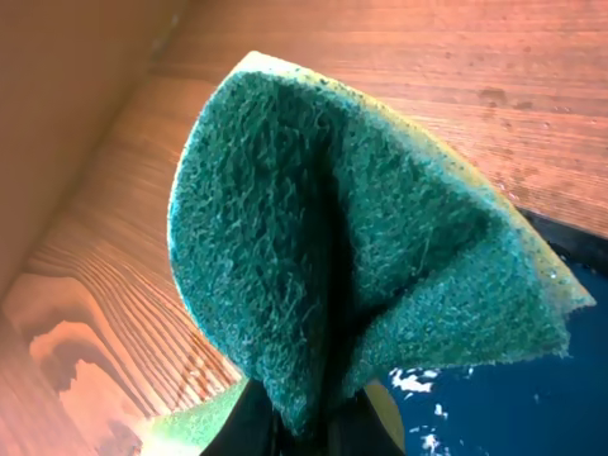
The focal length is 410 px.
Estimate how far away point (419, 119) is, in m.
0.329
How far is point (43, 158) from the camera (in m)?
0.534
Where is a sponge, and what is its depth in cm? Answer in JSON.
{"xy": [364, 266], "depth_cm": 6.6}
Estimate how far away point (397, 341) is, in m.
0.065
